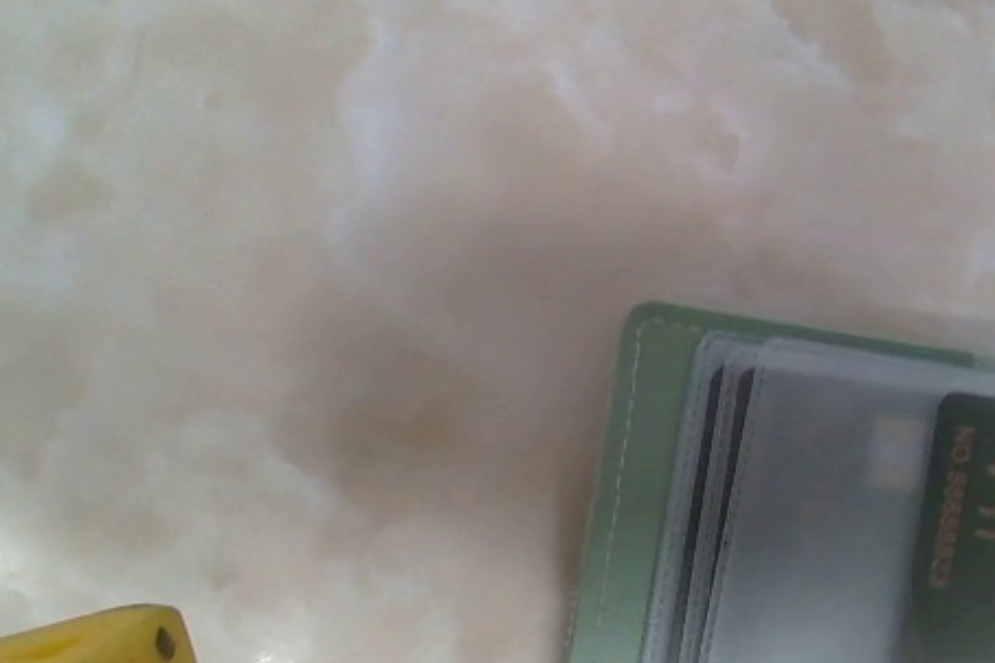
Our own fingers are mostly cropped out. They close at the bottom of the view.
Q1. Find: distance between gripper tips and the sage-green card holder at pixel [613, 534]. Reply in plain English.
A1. roughly 4.6 cm

